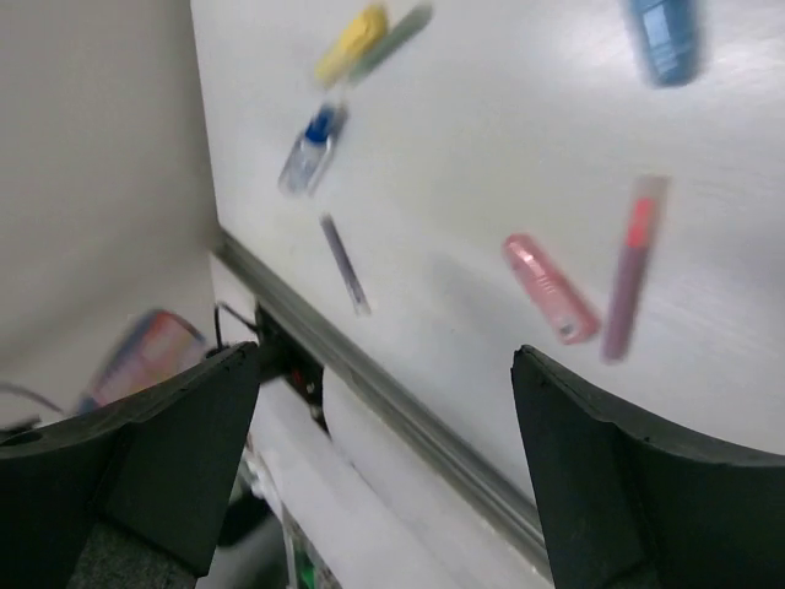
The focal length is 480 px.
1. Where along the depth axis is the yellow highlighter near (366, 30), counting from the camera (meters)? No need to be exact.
0.38
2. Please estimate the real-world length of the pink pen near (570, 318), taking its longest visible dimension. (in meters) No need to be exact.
0.08
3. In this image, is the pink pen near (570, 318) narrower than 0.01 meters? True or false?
false
